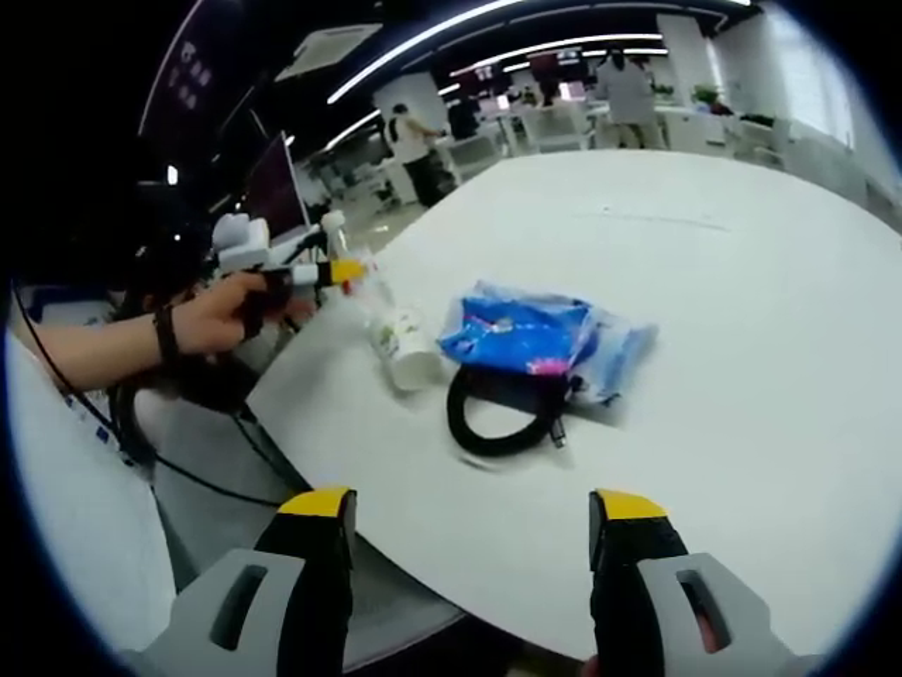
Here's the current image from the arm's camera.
Operator: What is the depth value of the white paper cup? Answer in a sentence.
Robot: The white paper cup appears at a camera distance of 304 mm.
Operator: How long is the white paper cup in reality? Answer in a sentence.
Robot: Lengthwise, the white paper cup comes in at around 94 mm.
Operator: In this image, is the white paper cup narrower than 20 mm? (yes/no)
Robot: no
